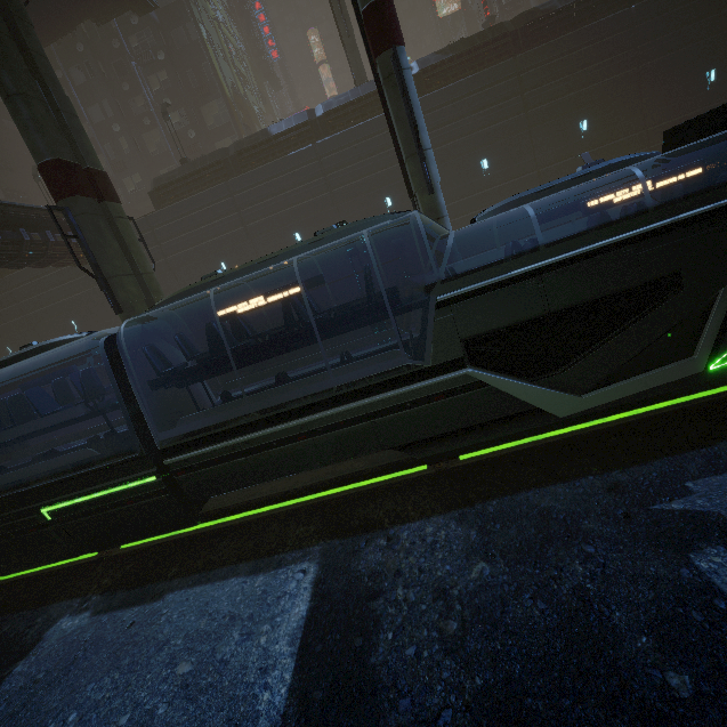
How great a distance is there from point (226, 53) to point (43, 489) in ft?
143

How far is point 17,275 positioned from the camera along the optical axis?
84.3ft

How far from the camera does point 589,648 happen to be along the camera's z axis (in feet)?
15.1

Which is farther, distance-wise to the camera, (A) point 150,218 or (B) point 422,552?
(A) point 150,218

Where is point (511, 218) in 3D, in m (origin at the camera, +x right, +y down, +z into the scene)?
(9.06, -8.83, 22.28)

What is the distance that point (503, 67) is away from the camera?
66.2ft

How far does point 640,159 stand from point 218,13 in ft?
163

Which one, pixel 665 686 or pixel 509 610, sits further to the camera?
pixel 509 610

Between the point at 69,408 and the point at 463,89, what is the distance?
23968 mm

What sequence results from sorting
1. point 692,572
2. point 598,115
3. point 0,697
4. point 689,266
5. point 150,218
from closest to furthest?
point 692,572 → point 689,266 → point 0,697 → point 598,115 → point 150,218

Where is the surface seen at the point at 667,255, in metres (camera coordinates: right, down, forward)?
(5.11, -1.82, 6.14)

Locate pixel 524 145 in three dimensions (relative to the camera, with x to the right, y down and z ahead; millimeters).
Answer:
(9402, -12721, 21321)

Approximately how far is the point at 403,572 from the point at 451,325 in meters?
4.60

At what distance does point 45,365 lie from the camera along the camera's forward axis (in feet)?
90.4

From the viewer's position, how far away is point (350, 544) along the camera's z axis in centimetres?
779

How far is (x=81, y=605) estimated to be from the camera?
9.04 meters

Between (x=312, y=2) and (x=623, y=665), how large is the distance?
96563 millimetres

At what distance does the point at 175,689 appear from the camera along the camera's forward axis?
6.03m

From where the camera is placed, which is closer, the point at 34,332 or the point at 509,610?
the point at 509,610

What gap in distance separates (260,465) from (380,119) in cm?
2143

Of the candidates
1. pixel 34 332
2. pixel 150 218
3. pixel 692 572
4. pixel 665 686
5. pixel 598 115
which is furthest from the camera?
pixel 34 332

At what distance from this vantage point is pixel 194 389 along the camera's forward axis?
33.9 ft

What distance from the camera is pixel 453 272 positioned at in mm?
7008
